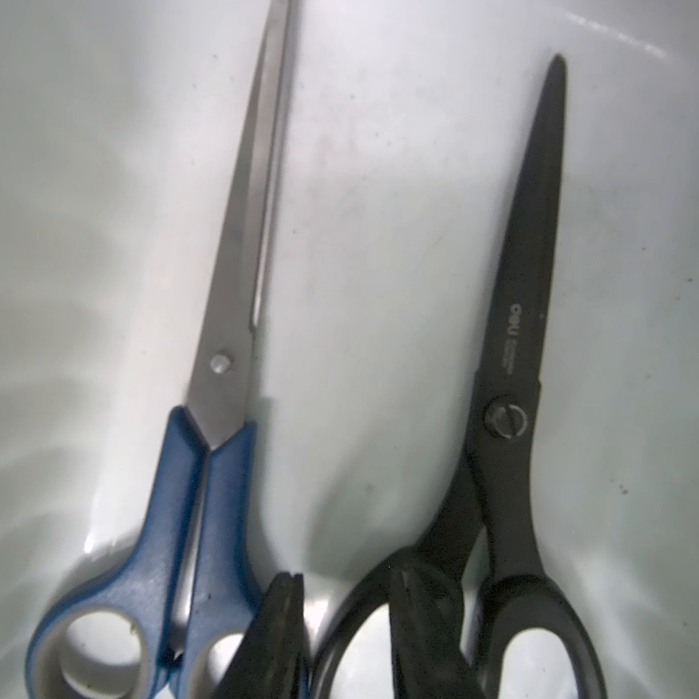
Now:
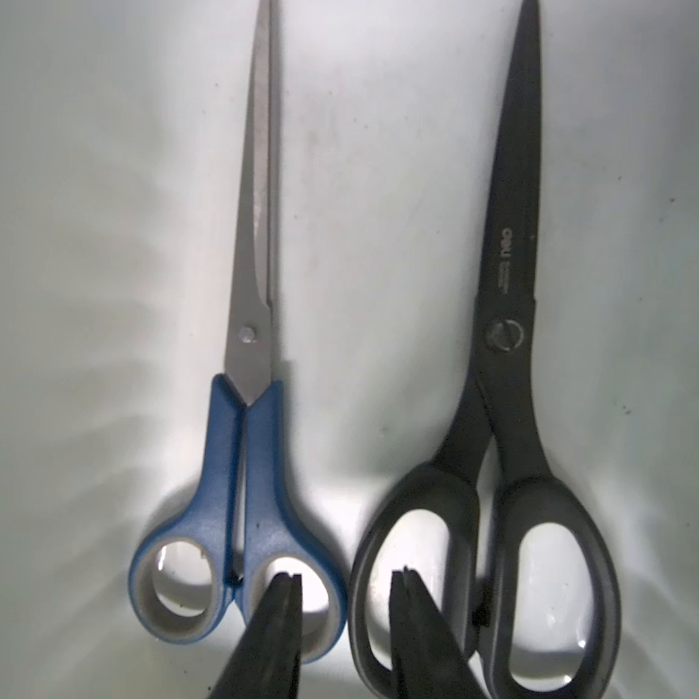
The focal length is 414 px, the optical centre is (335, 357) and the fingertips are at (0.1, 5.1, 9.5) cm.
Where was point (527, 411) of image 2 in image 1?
[523, 505]
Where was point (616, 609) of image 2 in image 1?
out of view
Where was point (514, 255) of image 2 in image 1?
[522, 333]
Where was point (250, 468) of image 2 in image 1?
[206, 526]
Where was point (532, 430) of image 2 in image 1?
[527, 524]
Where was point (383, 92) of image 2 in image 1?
[411, 109]
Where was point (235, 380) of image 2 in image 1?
[198, 417]
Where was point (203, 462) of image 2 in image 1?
[146, 513]
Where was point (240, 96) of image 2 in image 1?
[244, 76]
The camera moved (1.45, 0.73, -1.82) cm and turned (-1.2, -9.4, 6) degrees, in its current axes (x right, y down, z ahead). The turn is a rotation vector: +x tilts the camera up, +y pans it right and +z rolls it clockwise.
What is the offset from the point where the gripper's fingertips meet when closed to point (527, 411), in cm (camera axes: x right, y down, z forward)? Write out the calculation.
In image 1: (523, 505)
Lens distortion: small
Corrected for the turn = (523, 505) rotated by (1.2, 9.4, -6) degrees = (627, 483)
Shift in x = 627 - 527 = 100 px
Pixels from centre = 627 - 335 = 292 px
Depth = (focal length * move right - pixels from centre * move ahead) / shift = (414 * 1.45 - 292 * (-1.82)) / 100 = (600.3 - (-531.44)) / 100 = 1131.74 / 100 = 11.3 cm
Right of the camera = (x - centre x) * depth / focal length = (527 - 335) * 11.3 / 414 = 5.2 cm
Down from the camera = (y - centre y) * depth / focal length = (411 - 357) * 11.3 / 414 = 1.5 cm
Offset = (right, down, depth) - fingertips = (5.2, 1.5, 11.3) - (0.1, 5.1, 9.5) = (5.1, -3.6, 1.8) cm
Would the fingertips close on that exact spot? no
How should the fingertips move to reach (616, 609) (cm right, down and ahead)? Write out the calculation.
In image 1: out of view, so can't triangulate
Depth by eye ≈ 11.3 cm
Right of the camera ≈ 7.7 cm
Down from the camera ≈ 6.4 cm
Offset = (right, down, depth) - fingertips = (7.7, 6.4, 11.3) - (0.1, 5.1, 9.5) = (7.6, 1.3, 1.8) cm
Would the fingertips close on that exact spot? no
